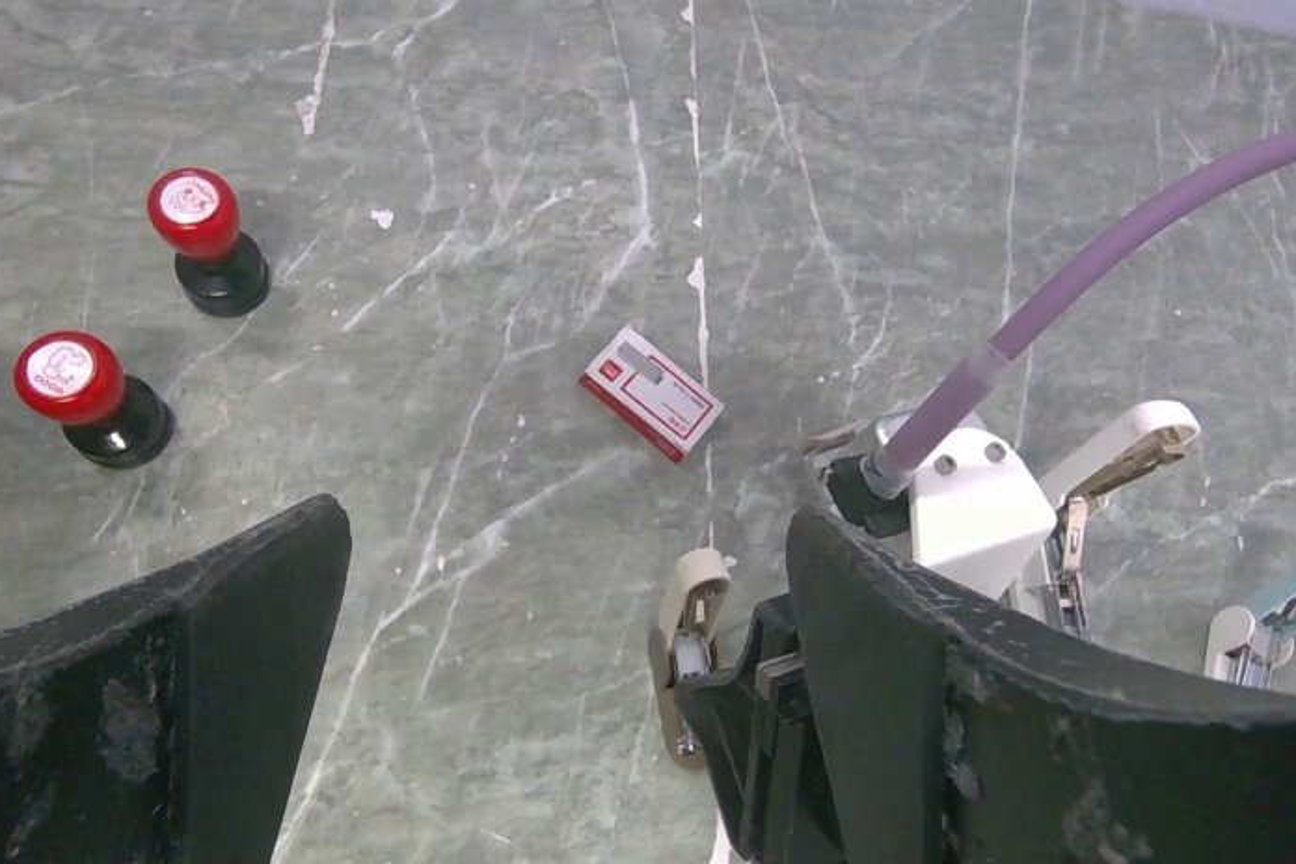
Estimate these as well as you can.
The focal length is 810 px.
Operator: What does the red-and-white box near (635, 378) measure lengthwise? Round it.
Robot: Best guess, 7 centimetres.
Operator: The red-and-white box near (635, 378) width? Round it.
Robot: 4 centimetres wide.
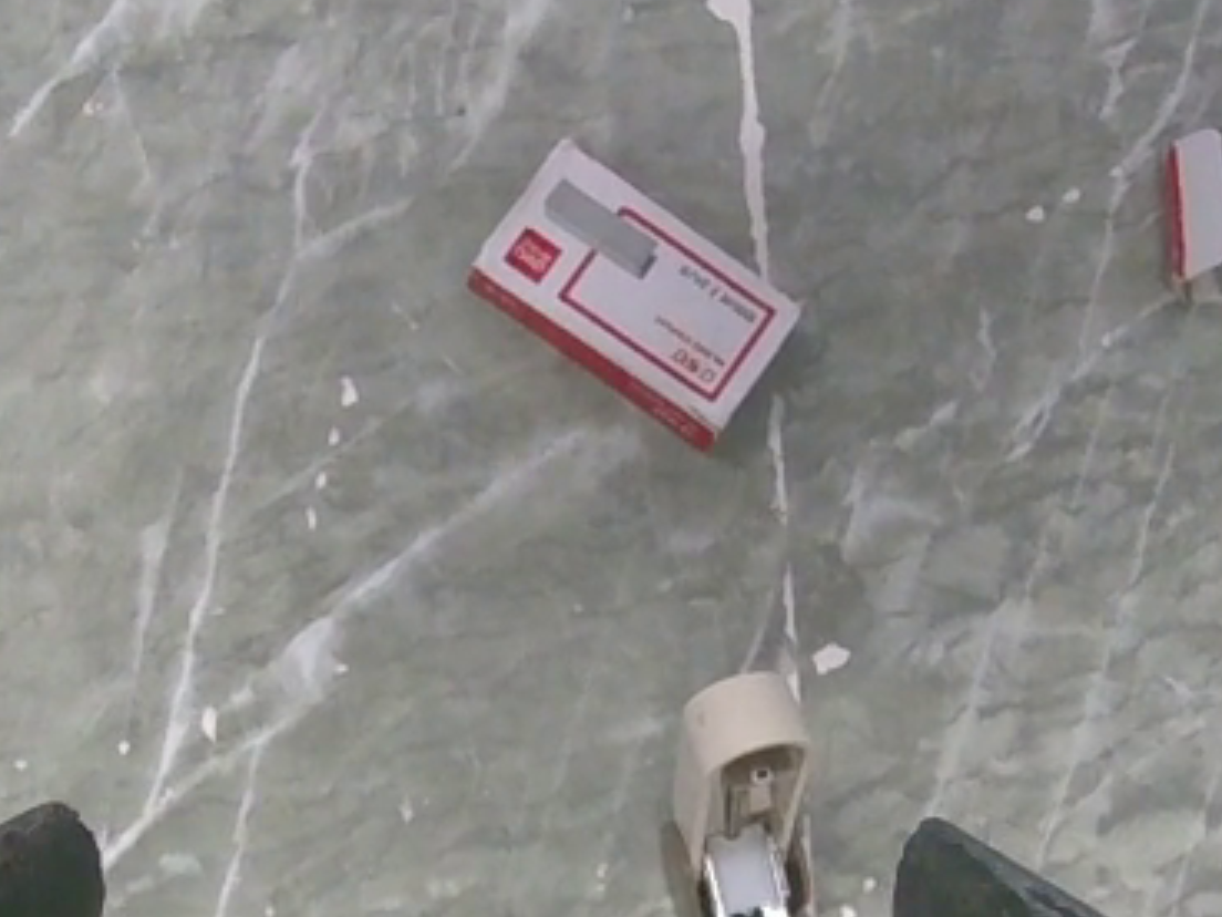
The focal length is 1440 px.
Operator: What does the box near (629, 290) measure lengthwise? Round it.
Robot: Best guess, 7 centimetres.
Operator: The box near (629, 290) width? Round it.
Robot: 4 centimetres wide.
